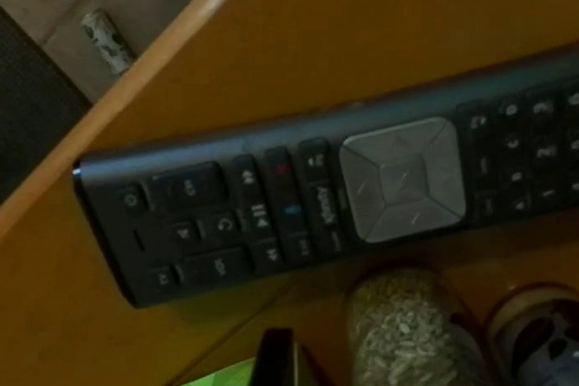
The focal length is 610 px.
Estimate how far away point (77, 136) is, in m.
0.20
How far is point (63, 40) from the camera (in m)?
1.05
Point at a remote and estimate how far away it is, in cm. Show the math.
Position in the image: (571, 127)
Edge pixels: (395, 93), (429, 235)
Size in pixels = sqrt((429 - 395)^2 + (235 - 93)^2) = 146 px
Actual size: about 4.3 cm
Depth = focal length * actual size / size in pixels = 610 * 4.3 / 146 = 18.0 cm
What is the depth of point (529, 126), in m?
0.17
